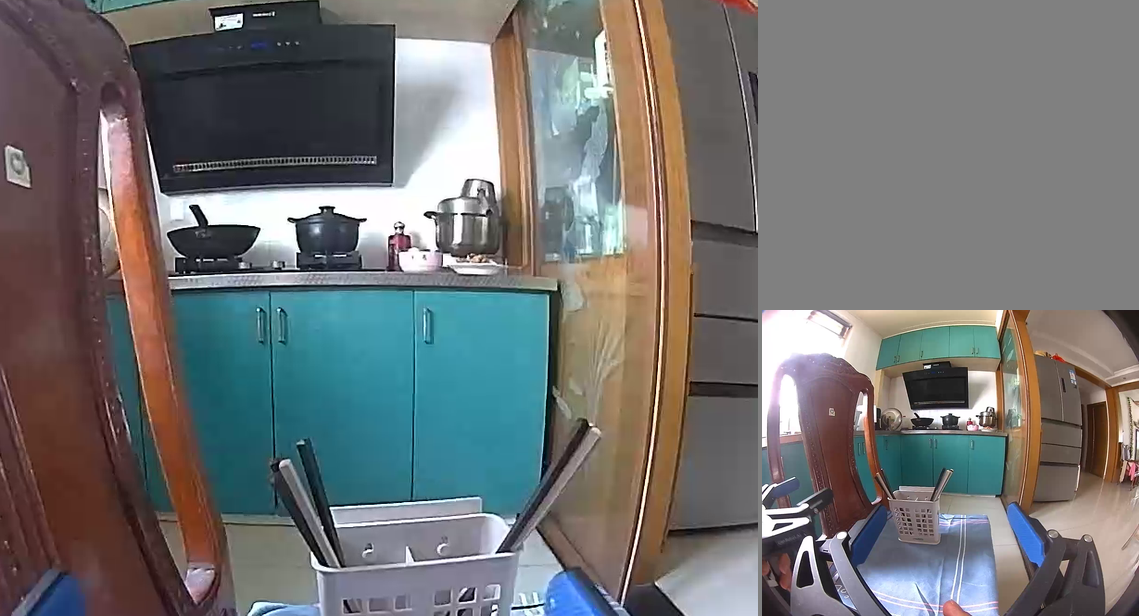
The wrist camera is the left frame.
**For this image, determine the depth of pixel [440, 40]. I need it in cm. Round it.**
216 cm

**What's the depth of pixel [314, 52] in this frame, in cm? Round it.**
179 cm

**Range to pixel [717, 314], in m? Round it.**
1.57 m

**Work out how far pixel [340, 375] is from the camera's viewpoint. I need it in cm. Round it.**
168 cm

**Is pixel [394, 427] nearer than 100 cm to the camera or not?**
no

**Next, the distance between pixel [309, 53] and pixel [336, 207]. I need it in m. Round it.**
0.60 m

